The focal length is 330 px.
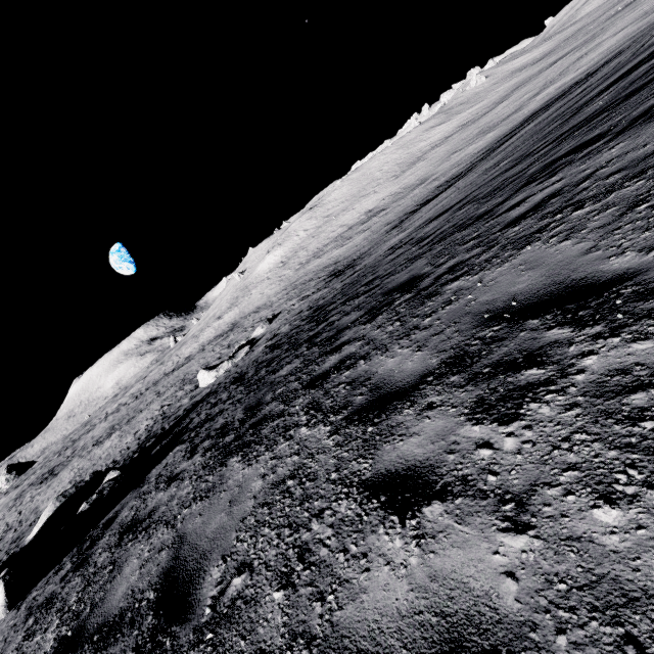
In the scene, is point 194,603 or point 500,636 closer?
point 500,636

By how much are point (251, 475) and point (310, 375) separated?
227 cm

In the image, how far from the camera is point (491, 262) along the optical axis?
4379mm

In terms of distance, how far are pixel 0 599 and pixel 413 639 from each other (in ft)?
31.6

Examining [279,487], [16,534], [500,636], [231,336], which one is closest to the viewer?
[500,636]

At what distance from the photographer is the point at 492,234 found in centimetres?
544

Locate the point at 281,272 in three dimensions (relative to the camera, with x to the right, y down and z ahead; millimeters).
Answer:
(-8552, -10282, 61500)

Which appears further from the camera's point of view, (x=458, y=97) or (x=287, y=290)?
(x=458, y=97)

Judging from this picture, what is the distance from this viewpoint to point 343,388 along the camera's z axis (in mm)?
4211

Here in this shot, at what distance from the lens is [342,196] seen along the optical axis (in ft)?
236

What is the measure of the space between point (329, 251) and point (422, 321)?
43853 mm

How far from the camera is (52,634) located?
4.02 m

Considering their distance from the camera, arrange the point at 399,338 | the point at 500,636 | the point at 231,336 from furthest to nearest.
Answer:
the point at 231,336 > the point at 399,338 > the point at 500,636

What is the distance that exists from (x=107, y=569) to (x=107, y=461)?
2802cm

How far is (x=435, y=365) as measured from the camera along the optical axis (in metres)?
3.12

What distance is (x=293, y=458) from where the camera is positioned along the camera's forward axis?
3535mm

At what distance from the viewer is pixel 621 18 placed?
40.5 m

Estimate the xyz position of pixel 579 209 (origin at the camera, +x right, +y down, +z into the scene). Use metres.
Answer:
(2.95, -1.36, 3.81)

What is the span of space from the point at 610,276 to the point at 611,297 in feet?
1.02

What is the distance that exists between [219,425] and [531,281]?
23.1 ft

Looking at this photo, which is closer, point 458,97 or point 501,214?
point 501,214

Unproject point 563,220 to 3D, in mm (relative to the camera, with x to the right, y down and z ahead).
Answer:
(2810, -1269, 3885)

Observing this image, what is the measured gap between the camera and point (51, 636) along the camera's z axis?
157 inches
